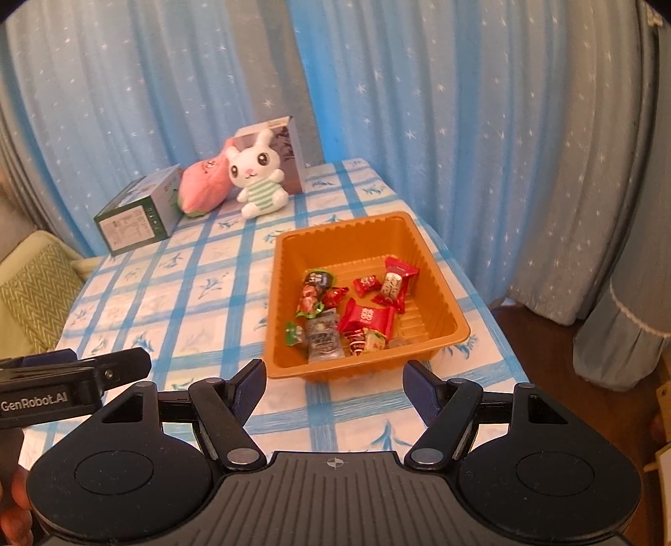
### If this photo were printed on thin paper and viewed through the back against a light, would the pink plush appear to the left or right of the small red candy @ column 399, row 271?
right

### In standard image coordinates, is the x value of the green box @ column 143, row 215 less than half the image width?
yes

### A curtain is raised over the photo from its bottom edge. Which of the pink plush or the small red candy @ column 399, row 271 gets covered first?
the small red candy

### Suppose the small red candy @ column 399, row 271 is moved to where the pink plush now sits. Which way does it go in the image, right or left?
left

